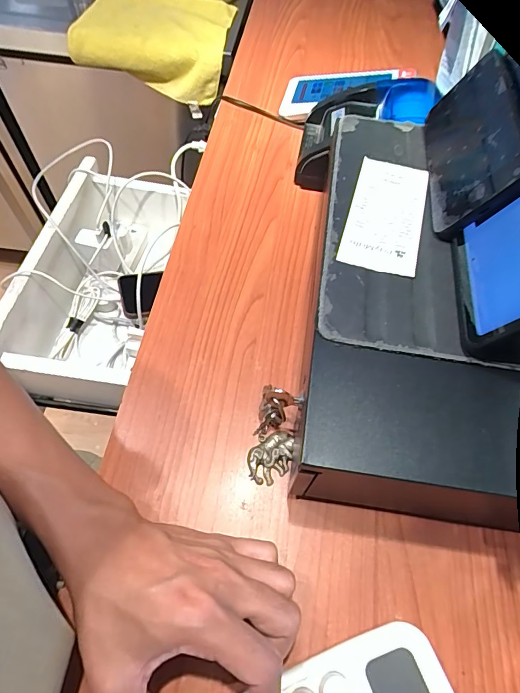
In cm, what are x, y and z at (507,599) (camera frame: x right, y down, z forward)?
(16.7, 17.1, 27.5)

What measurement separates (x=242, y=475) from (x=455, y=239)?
0.238m

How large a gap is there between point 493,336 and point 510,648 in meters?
0.202

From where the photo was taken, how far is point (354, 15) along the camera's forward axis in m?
0.684

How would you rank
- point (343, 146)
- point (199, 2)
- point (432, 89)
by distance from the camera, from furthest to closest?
point (199, 2), point (432, 89), point (343, 146)

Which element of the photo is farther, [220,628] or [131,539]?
[131,539]

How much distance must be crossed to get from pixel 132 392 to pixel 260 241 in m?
0.202

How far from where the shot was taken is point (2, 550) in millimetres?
209

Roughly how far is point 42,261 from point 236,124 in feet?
1.122

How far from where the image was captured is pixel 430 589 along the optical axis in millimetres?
276

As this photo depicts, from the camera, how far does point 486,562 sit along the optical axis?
0.285m

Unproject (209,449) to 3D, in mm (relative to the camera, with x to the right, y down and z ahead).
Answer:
(-39, 80, 320)

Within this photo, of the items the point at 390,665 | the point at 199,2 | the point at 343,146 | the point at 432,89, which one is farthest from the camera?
the point at 199,2

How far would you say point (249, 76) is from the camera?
59.3cm

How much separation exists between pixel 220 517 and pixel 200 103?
32.63 inches

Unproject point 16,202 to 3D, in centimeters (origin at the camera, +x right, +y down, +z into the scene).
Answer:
(-67.9, -40.1, 115.0)

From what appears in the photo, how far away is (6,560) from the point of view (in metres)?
0.209

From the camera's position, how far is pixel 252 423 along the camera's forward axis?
1.080 ft

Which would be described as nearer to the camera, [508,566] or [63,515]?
[63,515]

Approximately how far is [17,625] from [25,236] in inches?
49.10

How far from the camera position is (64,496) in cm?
25.1

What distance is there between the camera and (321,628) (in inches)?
10.37

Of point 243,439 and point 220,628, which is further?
point 243,439
